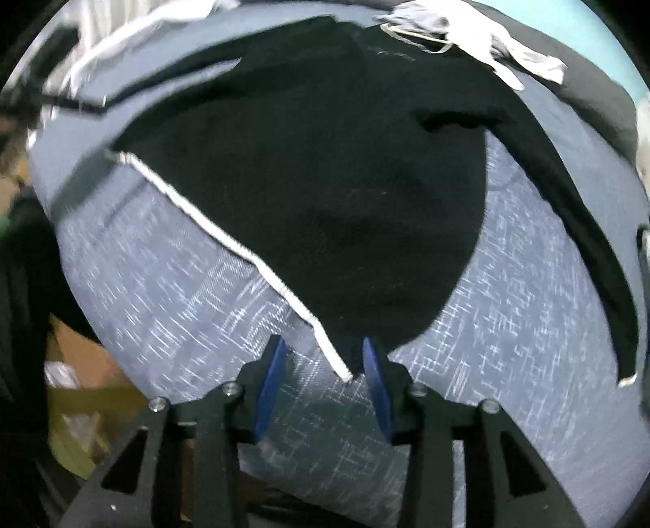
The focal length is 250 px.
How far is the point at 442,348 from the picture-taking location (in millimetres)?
129

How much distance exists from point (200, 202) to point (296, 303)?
105 mm

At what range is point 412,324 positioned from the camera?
0.441 feet

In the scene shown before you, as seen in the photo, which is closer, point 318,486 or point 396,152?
point 318,486

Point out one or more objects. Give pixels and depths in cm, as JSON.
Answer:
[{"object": "sweater", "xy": [325, 182], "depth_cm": 16.6}]

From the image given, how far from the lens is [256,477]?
0.10m

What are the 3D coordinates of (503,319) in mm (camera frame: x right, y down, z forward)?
(122, 28, 136)

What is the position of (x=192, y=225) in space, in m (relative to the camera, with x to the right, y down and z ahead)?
(-0.092, -0.038, 0.156)

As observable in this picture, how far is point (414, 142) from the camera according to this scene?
0.625 ft

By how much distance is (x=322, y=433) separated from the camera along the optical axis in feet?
0.37

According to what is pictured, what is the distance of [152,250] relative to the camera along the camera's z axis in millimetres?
149

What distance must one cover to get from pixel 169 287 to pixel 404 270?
0.15 metres

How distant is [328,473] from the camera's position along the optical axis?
0.338 ft

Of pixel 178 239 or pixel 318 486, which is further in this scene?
pixel 178 239

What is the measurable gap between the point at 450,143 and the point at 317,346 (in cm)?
22.5

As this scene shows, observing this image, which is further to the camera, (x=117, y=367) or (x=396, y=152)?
(x=396, y=152)

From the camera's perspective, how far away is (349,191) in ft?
0.54

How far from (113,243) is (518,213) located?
36.5cm
